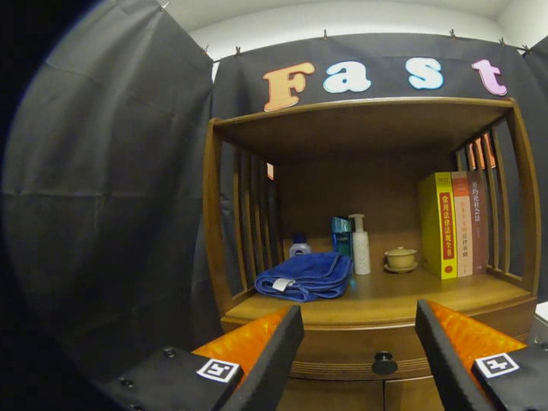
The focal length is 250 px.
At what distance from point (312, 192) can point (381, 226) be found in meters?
0.257

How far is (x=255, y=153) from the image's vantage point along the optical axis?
0.671 metres

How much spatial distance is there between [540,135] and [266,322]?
1.409 m

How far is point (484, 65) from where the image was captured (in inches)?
30.03

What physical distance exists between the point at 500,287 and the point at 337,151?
58.5 centimetres

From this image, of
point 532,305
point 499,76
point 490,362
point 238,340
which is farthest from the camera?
point 499,76

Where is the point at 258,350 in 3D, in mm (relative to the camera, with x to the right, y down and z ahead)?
(-13, 73, 95)

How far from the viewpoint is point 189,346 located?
86.2cm

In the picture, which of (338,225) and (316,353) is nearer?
(316,353)

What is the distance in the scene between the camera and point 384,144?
59.8 centimetres

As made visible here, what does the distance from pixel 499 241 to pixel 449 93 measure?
0.934 metres

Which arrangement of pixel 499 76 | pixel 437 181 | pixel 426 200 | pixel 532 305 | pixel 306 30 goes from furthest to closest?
pixel 306 30, pixel 499 76, pixel 426 200, pixel 437 181, pixel 532 305

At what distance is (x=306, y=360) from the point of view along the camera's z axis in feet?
1.224

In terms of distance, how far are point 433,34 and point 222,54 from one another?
4.688 ft

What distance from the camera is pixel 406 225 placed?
68.2 centimetres

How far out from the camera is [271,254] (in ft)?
2.380

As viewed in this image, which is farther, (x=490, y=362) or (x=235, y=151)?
(x=235, y=151)

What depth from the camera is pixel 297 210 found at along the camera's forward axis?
2.666 ft

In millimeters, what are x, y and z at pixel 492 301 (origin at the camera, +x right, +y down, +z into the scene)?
(363, 205, 276)

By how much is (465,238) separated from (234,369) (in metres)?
0.609

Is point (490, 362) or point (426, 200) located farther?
point (426, 200)

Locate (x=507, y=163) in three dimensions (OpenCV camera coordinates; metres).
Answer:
(0.950, -0.217, 0.679)

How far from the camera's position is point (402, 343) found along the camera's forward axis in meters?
0.311
